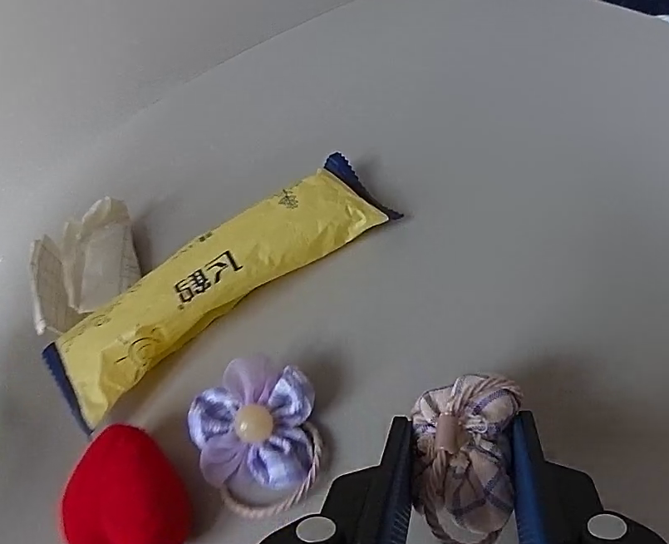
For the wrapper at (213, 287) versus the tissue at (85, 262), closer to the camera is the wrapper.
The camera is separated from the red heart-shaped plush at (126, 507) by 0.13m.
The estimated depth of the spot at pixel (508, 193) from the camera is 0.19m.
